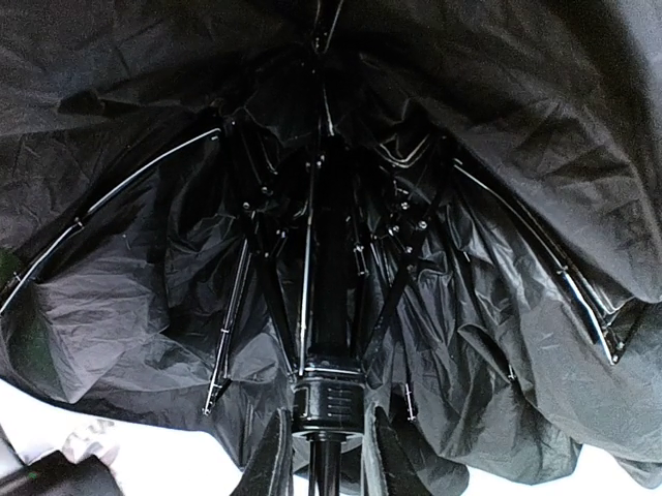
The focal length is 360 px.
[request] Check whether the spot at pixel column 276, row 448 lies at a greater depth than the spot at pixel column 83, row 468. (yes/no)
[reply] no
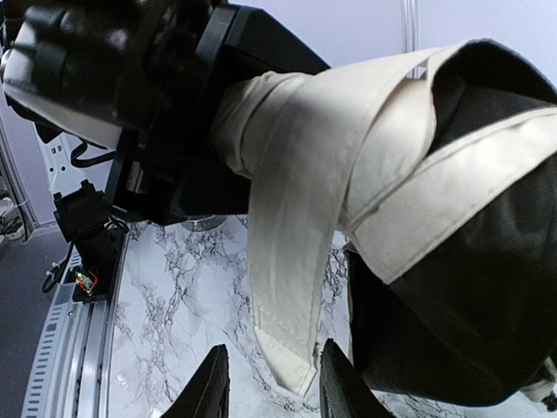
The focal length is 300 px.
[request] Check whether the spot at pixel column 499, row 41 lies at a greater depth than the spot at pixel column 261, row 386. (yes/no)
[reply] yes
